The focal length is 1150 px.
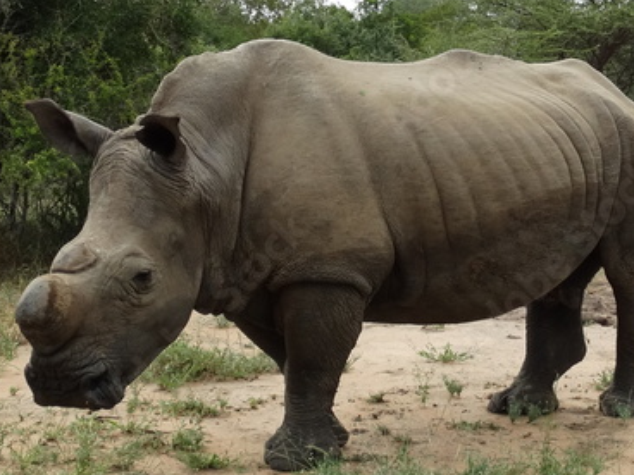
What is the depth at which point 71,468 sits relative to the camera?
5319 millimetres

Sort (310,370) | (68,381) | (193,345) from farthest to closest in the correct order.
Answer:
1. (193,345)
2. (310,370)
3. (68,381)

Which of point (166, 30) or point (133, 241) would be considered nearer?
point (133, 241)

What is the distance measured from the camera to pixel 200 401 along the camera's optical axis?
657cm

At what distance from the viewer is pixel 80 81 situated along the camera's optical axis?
11620mm

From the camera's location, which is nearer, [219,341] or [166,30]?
[219,341]

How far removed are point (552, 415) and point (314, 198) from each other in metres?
2.25

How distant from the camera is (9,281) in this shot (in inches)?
440

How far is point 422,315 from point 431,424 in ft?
3.36

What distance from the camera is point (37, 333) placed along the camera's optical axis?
413 cm

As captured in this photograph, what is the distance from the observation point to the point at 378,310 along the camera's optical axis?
5361 mm

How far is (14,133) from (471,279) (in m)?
7.26

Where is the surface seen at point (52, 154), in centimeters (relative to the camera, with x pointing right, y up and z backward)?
(-257, 82, -1128)

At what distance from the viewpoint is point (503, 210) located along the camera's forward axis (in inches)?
206

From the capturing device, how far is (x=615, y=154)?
19.2 ft

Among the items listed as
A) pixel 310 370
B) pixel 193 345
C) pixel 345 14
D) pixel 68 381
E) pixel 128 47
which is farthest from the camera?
pixel 345 14

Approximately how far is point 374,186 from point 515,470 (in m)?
1.41

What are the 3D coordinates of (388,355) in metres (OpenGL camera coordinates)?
(0.51, -0.84, -8.13)

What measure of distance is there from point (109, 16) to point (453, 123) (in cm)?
798

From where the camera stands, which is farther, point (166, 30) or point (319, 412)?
point (166, 30)

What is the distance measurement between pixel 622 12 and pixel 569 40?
964mm

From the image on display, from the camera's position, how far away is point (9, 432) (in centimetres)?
591

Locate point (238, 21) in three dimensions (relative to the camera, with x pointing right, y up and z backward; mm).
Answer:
(-2000, 5558, -29485)
